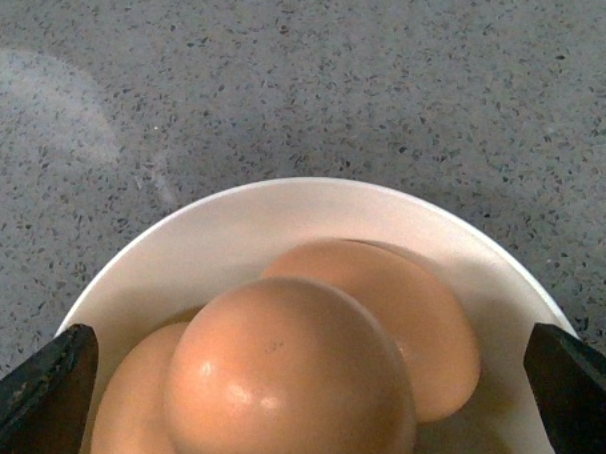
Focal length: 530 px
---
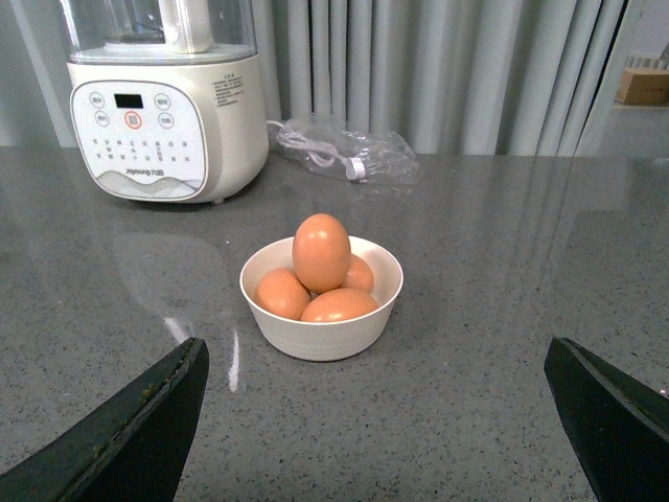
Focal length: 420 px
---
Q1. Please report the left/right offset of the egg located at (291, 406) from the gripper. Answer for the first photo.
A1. It's 0.003 m left.

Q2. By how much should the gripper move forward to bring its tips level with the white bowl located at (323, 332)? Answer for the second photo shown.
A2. Close to 0.128 m.

